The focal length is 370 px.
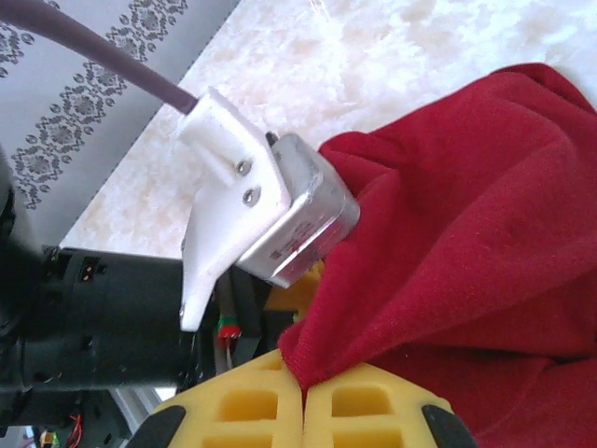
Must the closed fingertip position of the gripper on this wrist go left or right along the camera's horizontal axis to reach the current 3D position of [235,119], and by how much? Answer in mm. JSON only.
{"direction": "left", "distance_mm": 22}

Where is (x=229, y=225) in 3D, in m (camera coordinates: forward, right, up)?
(0.121, -0.023, 0.001)

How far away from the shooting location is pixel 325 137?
0.401 meters

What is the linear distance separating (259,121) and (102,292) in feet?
1.189

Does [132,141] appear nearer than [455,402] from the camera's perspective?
No

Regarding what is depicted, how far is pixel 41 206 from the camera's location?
60.2cm

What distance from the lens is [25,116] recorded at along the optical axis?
0.541 meters

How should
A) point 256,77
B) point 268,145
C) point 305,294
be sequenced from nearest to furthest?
point 268,145, point 305,294, point 256,77

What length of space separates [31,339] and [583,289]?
0.271 m

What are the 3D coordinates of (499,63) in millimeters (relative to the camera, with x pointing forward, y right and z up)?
(335, 185, 152)

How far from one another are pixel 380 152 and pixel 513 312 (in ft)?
0.534

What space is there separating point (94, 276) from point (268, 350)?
0.075 m

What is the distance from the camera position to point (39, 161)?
0.576m

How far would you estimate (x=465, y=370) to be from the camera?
0.214 metres

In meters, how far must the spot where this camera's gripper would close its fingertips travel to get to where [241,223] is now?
0.048

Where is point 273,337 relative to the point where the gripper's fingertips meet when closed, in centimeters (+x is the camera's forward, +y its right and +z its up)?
(5.6, -1.1, -0.9)

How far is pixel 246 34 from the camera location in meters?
0.572

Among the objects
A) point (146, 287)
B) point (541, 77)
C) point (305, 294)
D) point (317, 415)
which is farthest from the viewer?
point (541, 77)

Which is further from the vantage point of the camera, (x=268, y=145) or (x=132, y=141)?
(x=132, y=141)

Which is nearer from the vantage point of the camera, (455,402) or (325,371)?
(325,371)

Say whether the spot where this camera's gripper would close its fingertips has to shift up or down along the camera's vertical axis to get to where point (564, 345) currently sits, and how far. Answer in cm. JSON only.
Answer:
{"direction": "down", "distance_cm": 3.1}

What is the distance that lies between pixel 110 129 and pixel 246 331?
615 millimetres

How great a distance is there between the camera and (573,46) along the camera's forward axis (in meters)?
0.308

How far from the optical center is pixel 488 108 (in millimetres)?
269

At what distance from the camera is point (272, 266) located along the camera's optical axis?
0.426 feet

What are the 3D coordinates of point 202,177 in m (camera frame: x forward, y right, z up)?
(0.474, -0.124, 0.065)

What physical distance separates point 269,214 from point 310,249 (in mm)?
27
